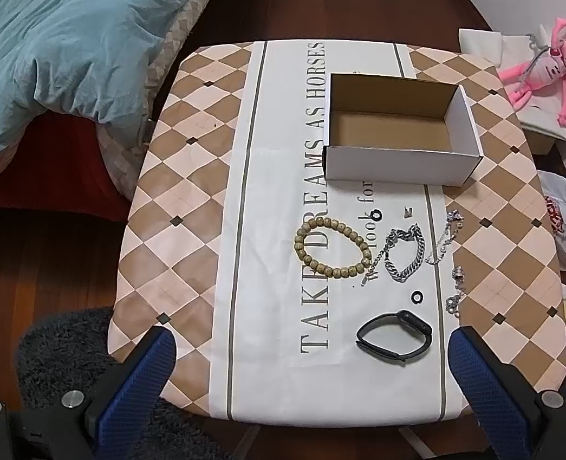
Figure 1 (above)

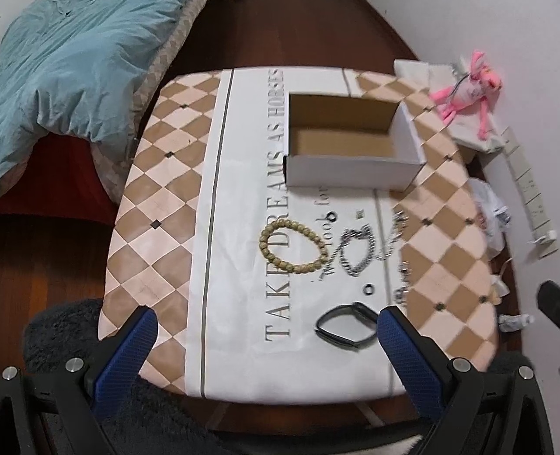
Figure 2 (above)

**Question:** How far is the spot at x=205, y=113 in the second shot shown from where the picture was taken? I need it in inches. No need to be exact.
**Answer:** Around 17 inches.

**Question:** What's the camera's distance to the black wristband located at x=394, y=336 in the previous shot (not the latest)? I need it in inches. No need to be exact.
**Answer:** Looks like 12 inches.

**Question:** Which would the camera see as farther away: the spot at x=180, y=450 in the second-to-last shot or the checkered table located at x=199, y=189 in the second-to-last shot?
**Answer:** The checkered table located at x=199, y=189 in the second-to-last shot is farther.

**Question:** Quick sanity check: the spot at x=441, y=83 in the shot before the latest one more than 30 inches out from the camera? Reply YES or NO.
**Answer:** NO

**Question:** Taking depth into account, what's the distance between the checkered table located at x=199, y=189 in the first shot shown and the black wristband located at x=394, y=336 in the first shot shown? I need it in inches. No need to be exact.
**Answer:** Estimated: 11 inches.

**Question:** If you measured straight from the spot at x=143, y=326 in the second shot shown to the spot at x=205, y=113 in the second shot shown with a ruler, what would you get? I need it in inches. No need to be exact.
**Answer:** They're about 16 inches apart.

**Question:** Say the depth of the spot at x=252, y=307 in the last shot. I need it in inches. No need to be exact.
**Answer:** Its depth is about 12 inches.

